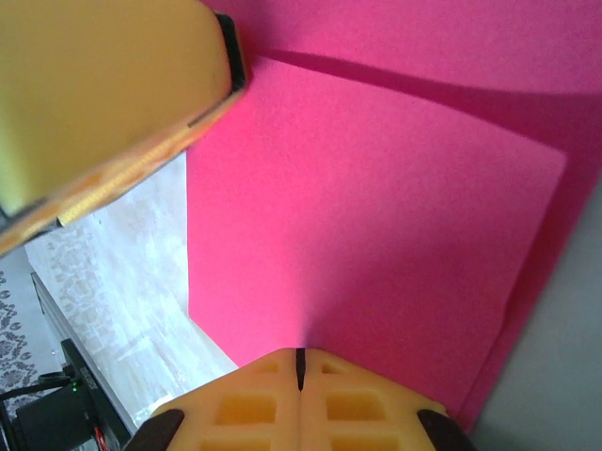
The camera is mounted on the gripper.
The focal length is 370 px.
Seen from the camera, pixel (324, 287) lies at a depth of 0.08 m.
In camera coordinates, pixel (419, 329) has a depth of 0.07 m.
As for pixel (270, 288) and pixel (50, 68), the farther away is pixel (270, 288).
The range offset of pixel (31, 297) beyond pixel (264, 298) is 0.50 m.
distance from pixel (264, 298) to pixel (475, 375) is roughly 0.06 m
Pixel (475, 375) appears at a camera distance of 0.06 m.
